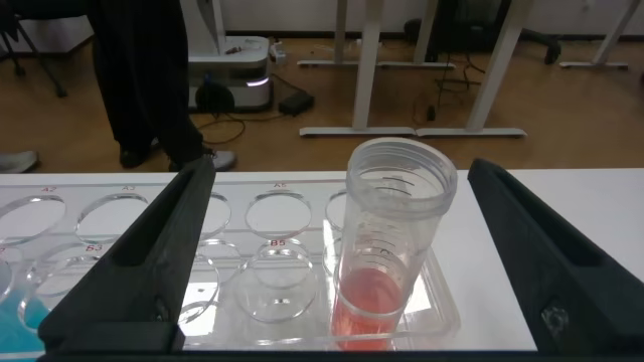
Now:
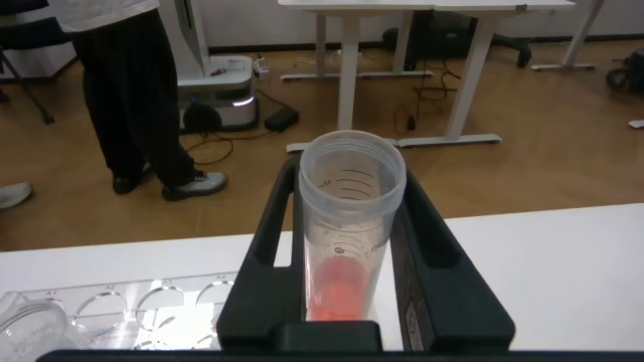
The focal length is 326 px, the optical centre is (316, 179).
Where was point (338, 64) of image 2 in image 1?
[357, 54]
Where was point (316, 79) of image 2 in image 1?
[333, 66]
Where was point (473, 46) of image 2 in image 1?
[503, 31]
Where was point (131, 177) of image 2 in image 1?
[138, 151]
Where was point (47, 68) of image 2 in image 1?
[64, 44]
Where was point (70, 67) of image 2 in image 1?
[87, 44]
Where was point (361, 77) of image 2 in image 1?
[380, 67]
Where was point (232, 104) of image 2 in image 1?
[246, 84]
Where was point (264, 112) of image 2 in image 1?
[278, 95]
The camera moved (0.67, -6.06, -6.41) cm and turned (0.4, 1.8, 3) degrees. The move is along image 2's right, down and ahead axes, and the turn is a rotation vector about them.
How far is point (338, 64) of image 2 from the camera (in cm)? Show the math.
In image 1: (357, 54)
Lens distortion: small
Without the rotation = (357, 54) rotated by (-0.4, -1.8, -3) degrees = (340, 55)
Disparity in y = 55 - 64 = -9 px, too small to triangulate
Estimated depth ≈ 270.4 cm
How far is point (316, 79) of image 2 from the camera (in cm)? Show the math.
In image 1: (333, 66)
Lens distortion: small
Without the rotation = (333, 66) rotated by (-0.4, -1.8, -3) degrees = (317, 68)
Disparity in y = 68 - 79 = -11 px
Pixels from centre = 68 - 179 = -111 px
Depth = (focal length × move down - pixels from centre × move ahead) / disparity = (326 × (-6.06) - (-111) × (-6.41)) / (-11) = (-1975.56 - 711.51) / (-11) = -2687.07 / (-11) = 244.3 cm
